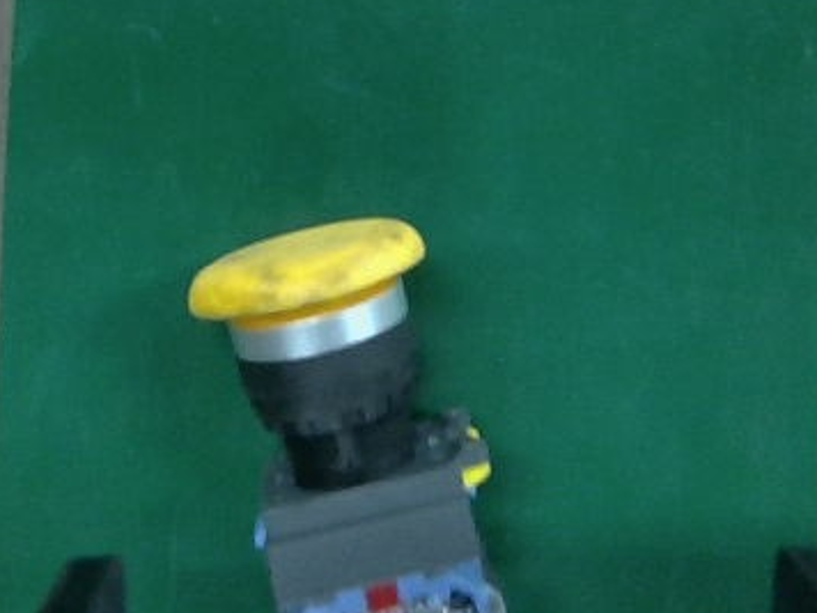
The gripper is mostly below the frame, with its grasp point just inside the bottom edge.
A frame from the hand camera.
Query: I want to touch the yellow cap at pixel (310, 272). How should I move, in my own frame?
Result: left: 2.0cm; up: 4.7cm; forward: 0.5cm
